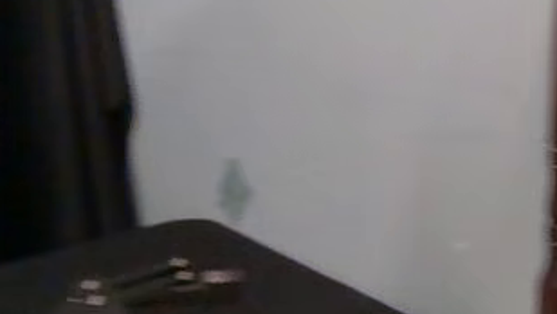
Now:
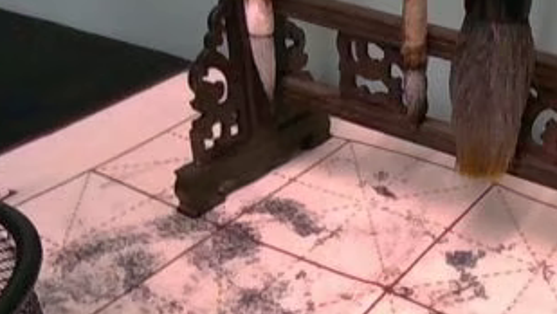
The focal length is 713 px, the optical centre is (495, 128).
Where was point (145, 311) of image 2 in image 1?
out of view
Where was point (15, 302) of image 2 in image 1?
out of view
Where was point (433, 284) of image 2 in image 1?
out of view
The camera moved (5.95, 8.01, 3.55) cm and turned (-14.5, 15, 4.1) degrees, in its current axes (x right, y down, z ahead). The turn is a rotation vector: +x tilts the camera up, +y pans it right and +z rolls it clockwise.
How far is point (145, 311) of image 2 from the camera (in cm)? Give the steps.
In image 1: out of view, so can't triangulate
Depth by eye ≈ 29.1 cm
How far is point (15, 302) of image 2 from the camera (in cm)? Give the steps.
In image 1: out of view, so can't triangulate
Depth by eye ≈ 16.4 cm
